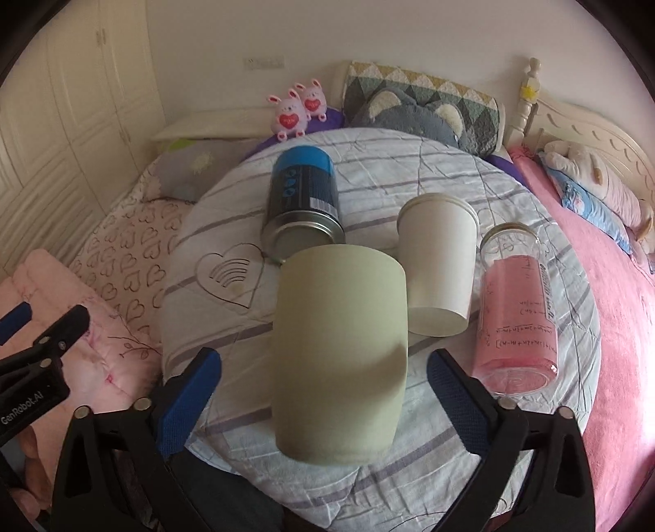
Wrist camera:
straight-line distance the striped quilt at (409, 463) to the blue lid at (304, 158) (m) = 0.260
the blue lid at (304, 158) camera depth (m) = 0.215
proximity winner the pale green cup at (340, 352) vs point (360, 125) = pale green cup at (340, 352)
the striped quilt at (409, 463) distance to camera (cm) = 12.6
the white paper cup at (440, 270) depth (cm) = 15.3
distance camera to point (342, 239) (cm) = 19.4
